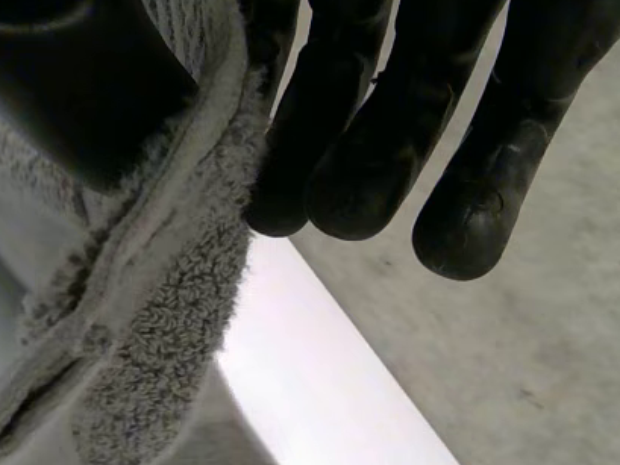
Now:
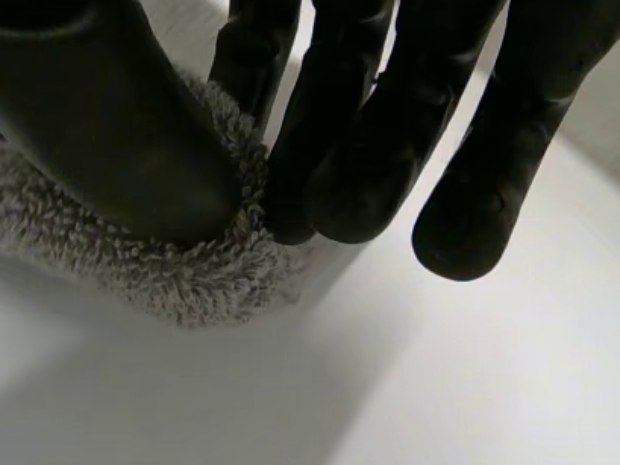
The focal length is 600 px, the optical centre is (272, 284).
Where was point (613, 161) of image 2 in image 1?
[446, 426]
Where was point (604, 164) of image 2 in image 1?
[439, 426]
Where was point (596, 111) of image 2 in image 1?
[439, 383]
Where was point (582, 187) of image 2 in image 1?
[412, 453]
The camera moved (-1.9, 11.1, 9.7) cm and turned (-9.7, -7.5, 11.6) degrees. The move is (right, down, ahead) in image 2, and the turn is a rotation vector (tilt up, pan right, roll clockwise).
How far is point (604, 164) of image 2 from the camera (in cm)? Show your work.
Same point in image 1: (439, 426)
Lens distortion: small
Corrected for the turn = (439, 426) rotated by (9.7, 7.5, -11.6) degrees = (538, 282)
Shift in y = 282 - 164 = 118 px
Pixels from centre = 282 - 284 = -2 px
Depth = (focal length × move down - pixels from centre × move ahead) / shift = (600 × 11.1 - (-2) × 9.7) / 118 = (6660 - (-19.4)) / 118 = 6679.4 / 118 = 56.6 cm
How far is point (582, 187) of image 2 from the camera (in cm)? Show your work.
Same point in image 1: (412, 453)
Lens distortion: small
Corrected for the turn = (412, 453) rotated by (9.7, 7.5, -11.6) degrees = (514, 313)
Shift in y = 313 - 187 = 126 px
Pixels from centre = 313 - 284 = 29 px
Depth = (focal length × move down - pixels from centre × move ahead) / shift = (600 × 11.1 - 29 × 9.7) / 126 = (6660 - 281.3) / 126 = 6378.7 / 126 = 50.6 cm
